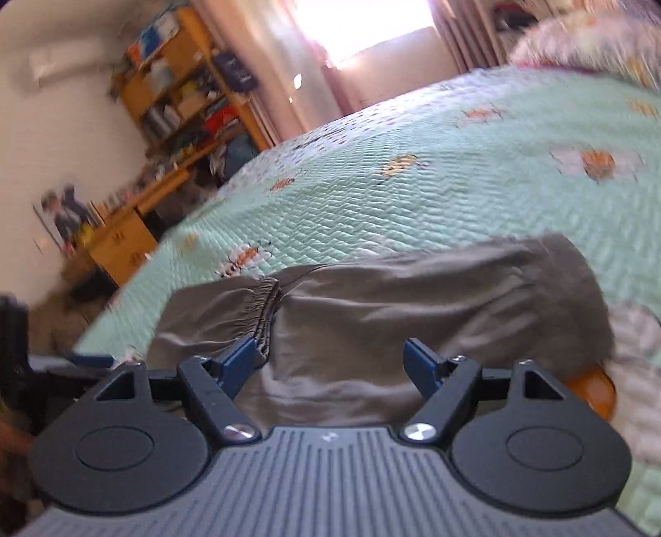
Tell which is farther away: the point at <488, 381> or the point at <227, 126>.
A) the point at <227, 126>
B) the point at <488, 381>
A
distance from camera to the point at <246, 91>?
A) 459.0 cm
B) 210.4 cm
B
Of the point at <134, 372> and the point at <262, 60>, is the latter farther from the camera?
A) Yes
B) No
A
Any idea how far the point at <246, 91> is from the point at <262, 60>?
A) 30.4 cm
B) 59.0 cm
A
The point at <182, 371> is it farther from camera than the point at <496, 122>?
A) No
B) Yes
A
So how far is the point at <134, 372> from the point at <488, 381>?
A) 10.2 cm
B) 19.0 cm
A
